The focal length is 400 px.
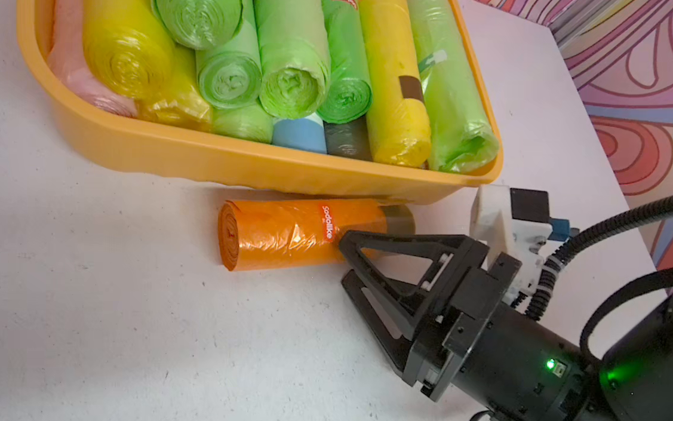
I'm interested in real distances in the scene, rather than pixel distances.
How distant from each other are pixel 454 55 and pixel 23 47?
11.55 inches

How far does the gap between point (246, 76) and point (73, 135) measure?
10.4cm

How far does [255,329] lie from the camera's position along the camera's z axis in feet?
0.853

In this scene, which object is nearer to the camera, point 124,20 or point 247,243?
point 124,20

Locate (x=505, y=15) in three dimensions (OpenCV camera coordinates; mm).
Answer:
(246, -266, 665)

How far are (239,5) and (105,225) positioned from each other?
0.471 ft

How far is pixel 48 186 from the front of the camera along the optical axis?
22.9cm

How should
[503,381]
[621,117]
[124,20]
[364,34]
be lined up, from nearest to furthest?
[124,20]
[503,381]
[364,34]
[621,117]

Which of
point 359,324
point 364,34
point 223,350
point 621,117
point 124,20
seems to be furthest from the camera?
point 621,117

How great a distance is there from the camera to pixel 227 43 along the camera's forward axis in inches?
9.13

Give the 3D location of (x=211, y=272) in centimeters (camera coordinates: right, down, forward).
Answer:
(-8.6, 4.0, 26.1)

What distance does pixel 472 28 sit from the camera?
0.598 m

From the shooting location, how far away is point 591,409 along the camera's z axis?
208 mm

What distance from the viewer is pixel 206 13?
0.207m

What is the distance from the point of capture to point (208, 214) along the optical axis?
0.277 meters

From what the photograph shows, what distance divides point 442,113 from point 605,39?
56.1cm

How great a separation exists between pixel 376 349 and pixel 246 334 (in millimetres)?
105

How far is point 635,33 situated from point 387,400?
69.3cm

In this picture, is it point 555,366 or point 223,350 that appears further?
point 223,350

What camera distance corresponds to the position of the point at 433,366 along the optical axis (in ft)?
0.770

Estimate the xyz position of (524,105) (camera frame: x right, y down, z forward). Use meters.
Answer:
(0.245, -0.126, 0.584)

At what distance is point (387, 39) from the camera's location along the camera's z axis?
0.324 m

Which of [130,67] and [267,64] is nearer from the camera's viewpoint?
[130,67]
